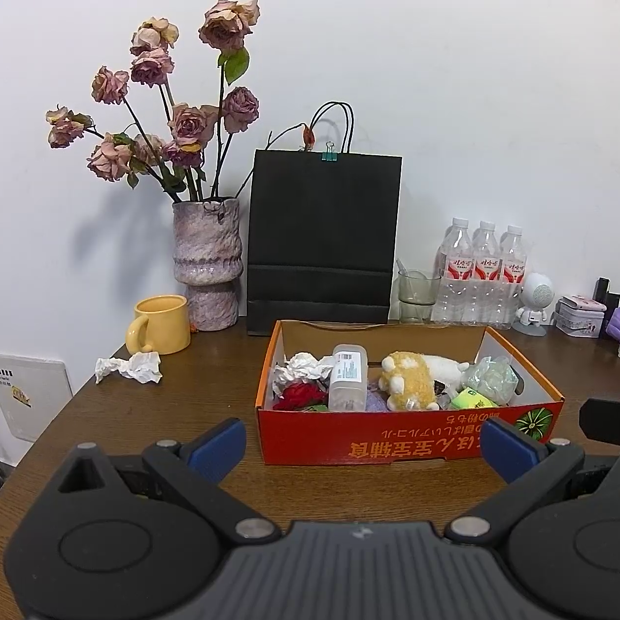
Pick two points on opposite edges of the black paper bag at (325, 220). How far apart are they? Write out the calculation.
Physical size ~ 25.3 cm
Edge pixels: (248, 216), (396, 225)
Size in pixels = sqrt((396 - 248)**2 + (225 - 216)**2) = 148 px
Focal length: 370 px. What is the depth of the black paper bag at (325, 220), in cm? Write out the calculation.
Depth = focal length * physical size / size in pixels = 370 * 25.3 / 148 = 63.2 cm
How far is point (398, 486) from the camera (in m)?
0.338
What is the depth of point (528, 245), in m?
0.764
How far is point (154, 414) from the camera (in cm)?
40.3
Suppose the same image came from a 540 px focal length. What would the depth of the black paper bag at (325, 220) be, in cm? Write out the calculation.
Depth = focal length * physical size / size in pixels = 540 * 25.3 / 148 = 92.3 cm
